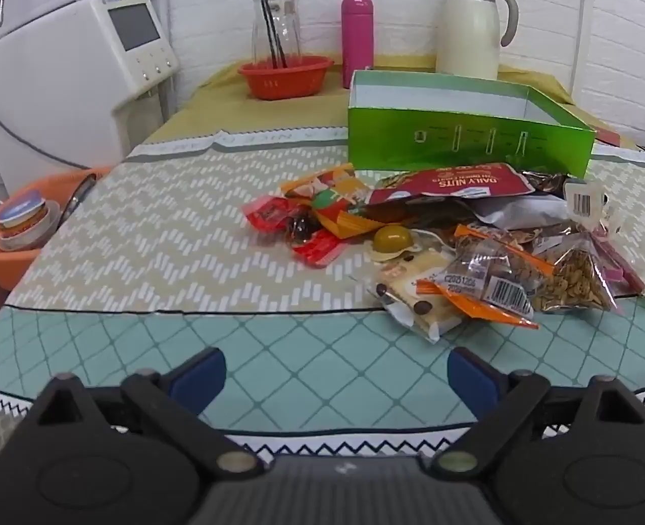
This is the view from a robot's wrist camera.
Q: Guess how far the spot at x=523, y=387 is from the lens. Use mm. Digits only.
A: 83
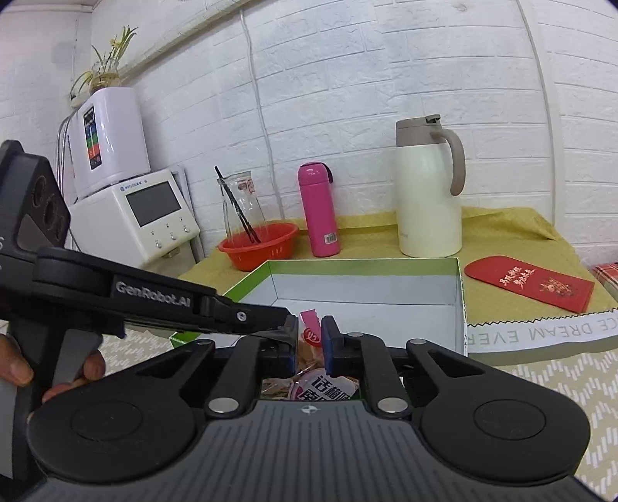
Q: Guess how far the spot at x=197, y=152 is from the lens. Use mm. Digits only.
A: 735
